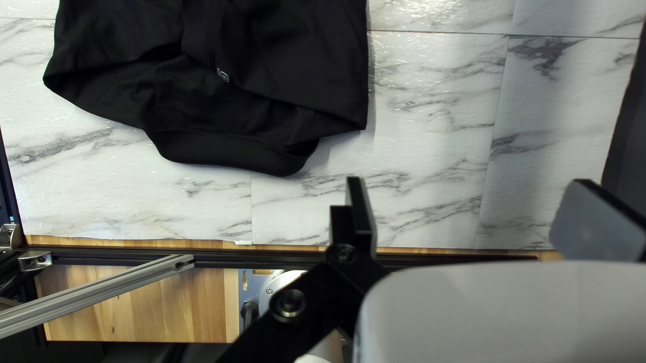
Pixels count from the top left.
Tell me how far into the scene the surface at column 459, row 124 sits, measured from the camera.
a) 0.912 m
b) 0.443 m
b) 0.443 m
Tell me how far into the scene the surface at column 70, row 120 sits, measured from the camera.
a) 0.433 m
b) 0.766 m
a) 0.433 m
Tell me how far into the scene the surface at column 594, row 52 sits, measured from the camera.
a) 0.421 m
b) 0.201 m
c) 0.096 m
a) 0.421 m
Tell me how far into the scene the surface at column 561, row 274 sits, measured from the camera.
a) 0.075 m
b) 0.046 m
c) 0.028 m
a) 0.075 m
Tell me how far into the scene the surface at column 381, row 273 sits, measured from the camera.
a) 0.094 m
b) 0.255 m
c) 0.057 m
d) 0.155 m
a) 0.094 m
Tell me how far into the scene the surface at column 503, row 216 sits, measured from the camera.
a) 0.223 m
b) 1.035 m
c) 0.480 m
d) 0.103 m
c) 0.480 m
